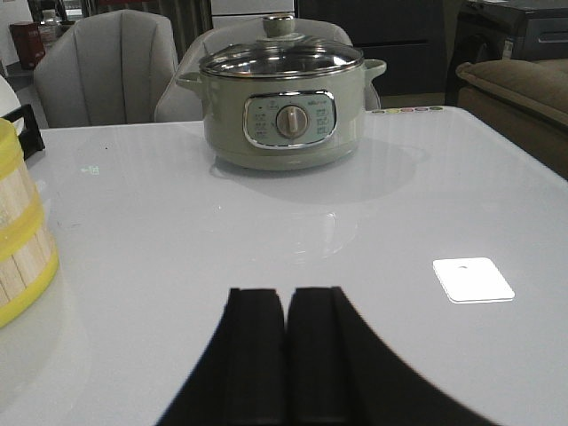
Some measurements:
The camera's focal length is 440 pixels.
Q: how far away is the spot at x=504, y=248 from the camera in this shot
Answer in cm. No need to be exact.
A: 44 centimeters
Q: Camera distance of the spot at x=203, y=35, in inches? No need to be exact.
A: 39 inches
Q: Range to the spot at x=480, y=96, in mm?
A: 1511 millimeters
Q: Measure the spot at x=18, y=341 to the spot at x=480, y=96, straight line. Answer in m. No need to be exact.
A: 1.54 meters
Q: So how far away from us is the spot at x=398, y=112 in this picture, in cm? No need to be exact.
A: 86 centimeters
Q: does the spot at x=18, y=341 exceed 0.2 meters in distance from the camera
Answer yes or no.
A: yes
